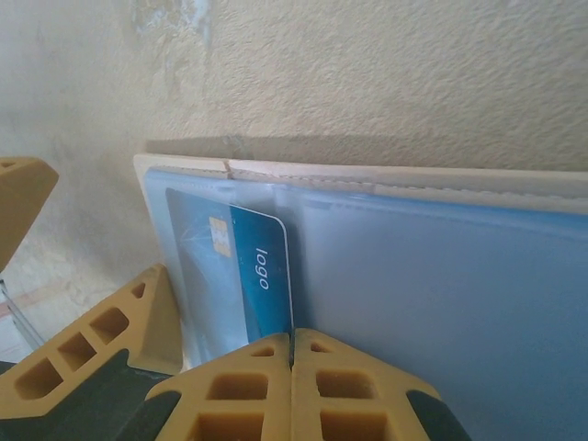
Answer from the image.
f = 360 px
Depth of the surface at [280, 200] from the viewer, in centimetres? 9.3 cm.
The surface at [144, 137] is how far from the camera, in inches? 5.4 in.
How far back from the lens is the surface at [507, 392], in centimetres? 7.0 cm.
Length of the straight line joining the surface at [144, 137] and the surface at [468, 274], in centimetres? 12.1 cm.
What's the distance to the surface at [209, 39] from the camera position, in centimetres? 9.9 cm.
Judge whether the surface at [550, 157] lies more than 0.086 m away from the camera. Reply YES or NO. NO.
